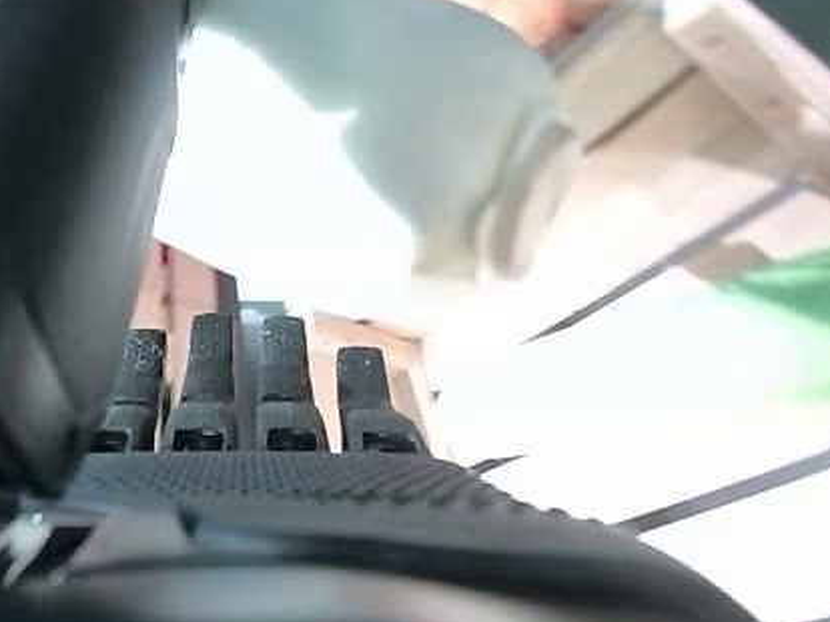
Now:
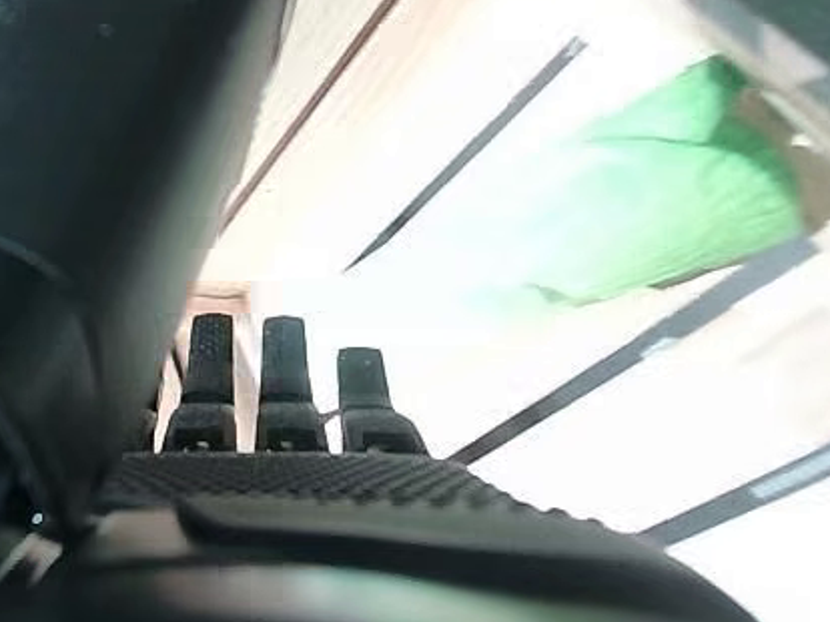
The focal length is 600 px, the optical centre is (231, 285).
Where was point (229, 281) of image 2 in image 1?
[408, 328]
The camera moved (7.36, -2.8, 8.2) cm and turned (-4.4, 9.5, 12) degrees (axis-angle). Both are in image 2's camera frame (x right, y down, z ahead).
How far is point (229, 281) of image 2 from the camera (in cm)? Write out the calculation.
Same point in image 1: (408, 328)
Lens distortion: small
With the camera's turn undone = (408, 328) rotated by (4.4, -9.5, -12) degrees = (305, 255)
Shift in x = 305 - 229 = 76 px
Pixels from centre = 305 - 231 = 74 px
Depth = (focal length * move right - pixels from centre * move ahead) / shift = (600 * 7.36 - 74 * 8.2) / 76 = (4416 - 606.8) / 76 = 3809.2 / 76 = 50.1 cm
